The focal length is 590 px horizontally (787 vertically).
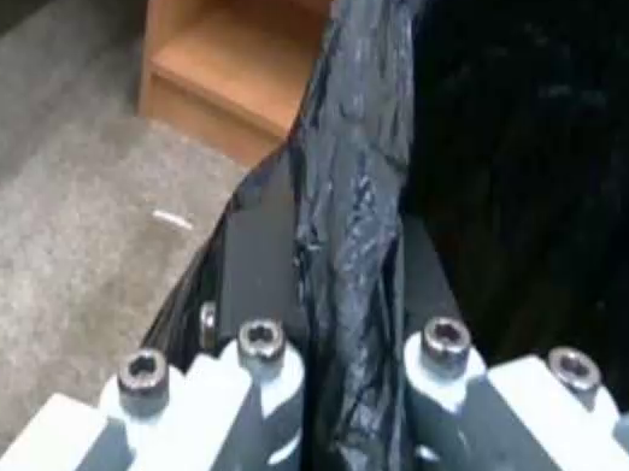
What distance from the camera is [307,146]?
11.4 cm

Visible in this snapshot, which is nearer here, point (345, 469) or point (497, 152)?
point (345, 469)

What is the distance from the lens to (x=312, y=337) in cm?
9.9

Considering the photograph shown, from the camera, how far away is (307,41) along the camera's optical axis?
881 millimetres

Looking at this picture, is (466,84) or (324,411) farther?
(466,84)

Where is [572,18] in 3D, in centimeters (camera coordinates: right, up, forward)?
(7.9, 5.0, 18.5)

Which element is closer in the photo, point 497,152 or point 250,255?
point 250,255

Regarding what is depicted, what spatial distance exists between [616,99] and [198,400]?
0.173 m

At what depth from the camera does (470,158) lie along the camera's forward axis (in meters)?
0.203

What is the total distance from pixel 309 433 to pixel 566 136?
0.489 feet

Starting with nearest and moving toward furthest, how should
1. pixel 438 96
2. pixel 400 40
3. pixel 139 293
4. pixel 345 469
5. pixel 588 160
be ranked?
1. pixel 345 469
2. pixel 400 40
3. pixel 438 96
4. pixel 588 160
5. pixel 139 293

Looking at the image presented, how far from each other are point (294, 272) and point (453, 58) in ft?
0.317

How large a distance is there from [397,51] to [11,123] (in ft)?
2.262

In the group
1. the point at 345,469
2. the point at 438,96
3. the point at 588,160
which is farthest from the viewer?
the point at 588,160

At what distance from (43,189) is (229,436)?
632 millimetres

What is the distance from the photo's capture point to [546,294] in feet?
0.739

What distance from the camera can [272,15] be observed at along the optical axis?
0.906 meters

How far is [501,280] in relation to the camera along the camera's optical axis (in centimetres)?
22.3

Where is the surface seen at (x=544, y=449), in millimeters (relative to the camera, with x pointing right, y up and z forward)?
(28, -19, 75)

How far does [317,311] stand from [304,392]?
0.40 inches

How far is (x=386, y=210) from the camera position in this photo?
0.104 meters

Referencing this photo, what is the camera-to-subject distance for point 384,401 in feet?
0.301

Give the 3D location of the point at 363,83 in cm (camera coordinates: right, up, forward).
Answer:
(0.9, 2.2, 11.1)
